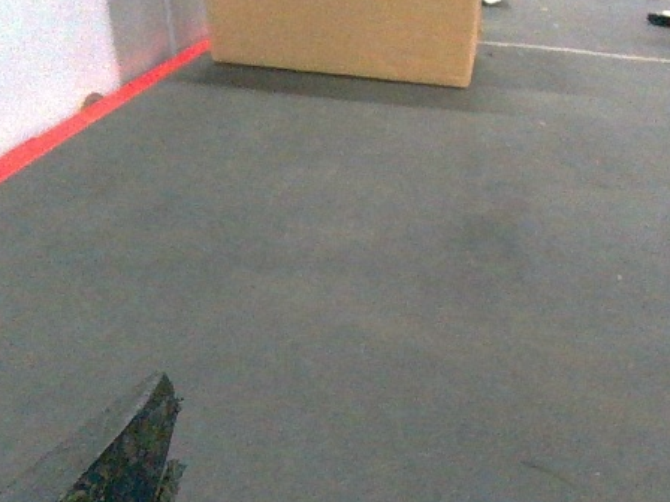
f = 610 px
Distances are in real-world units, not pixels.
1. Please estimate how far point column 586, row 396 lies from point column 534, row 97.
Approximately 27.7 inches.
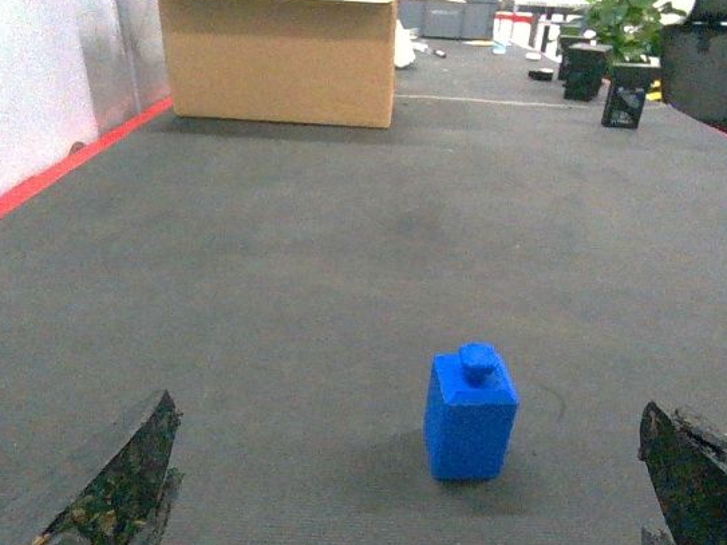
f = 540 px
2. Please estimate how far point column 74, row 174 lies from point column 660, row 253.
Approximately 33.0 inches.
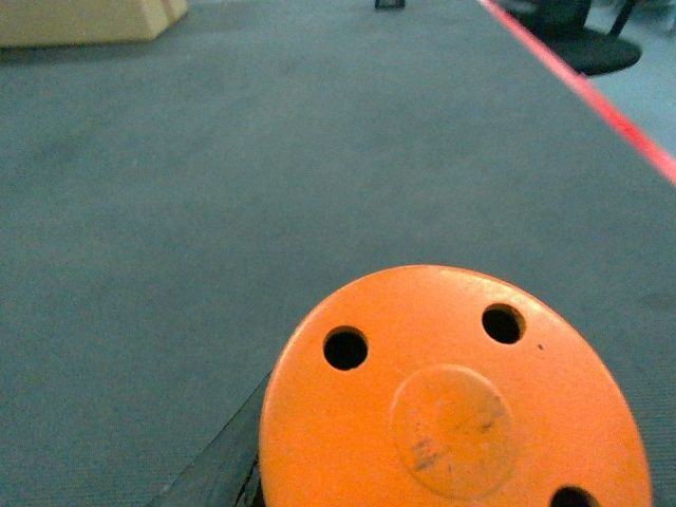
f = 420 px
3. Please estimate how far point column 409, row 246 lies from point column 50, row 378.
Approximately 11.9 inches.
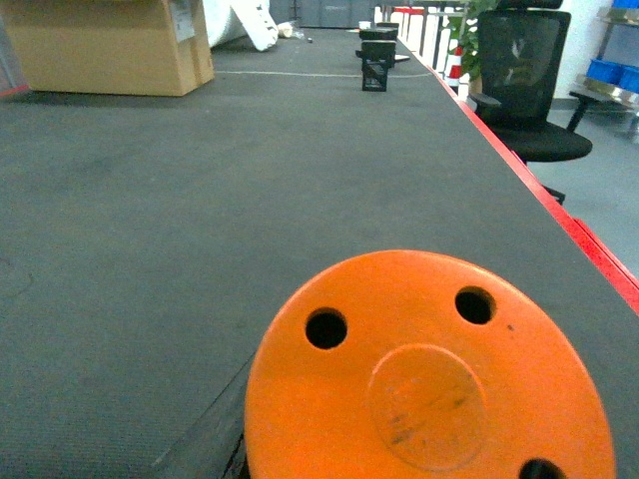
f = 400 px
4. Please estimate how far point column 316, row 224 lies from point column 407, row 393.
Approximately 19.0 inches.
